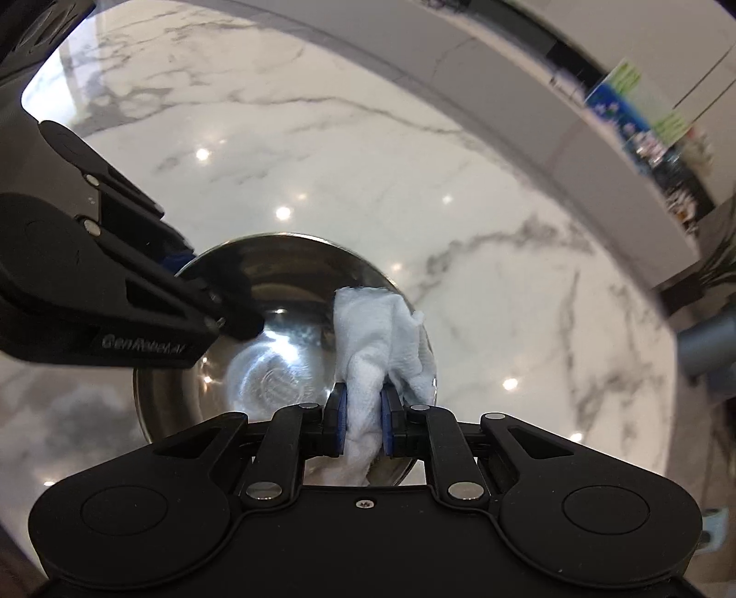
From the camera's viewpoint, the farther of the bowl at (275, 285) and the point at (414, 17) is the point at (414, 17).
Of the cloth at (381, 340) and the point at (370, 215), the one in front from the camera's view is the cloth at (381, 340).
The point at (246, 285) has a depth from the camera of 144mm.
